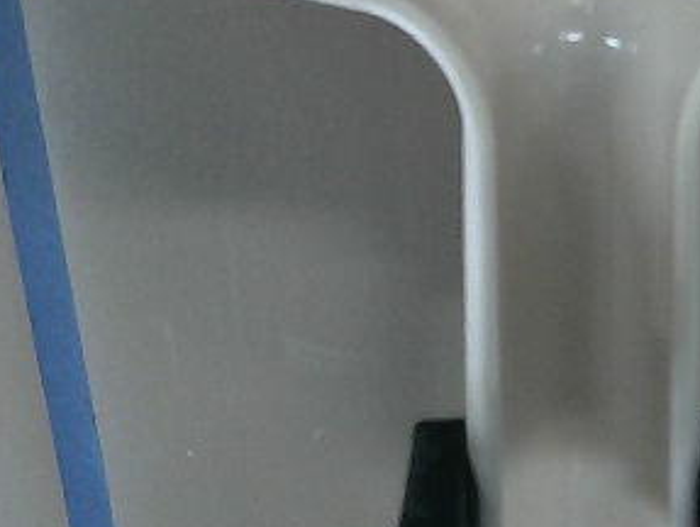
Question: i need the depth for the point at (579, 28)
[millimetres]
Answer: 160mm

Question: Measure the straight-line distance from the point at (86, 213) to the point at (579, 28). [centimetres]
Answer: 11.2cm

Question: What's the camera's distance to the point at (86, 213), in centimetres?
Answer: 23.0cm

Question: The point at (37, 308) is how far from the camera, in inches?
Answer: 9.4in

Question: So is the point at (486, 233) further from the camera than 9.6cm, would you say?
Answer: yes

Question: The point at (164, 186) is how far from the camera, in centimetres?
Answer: 22.5cm

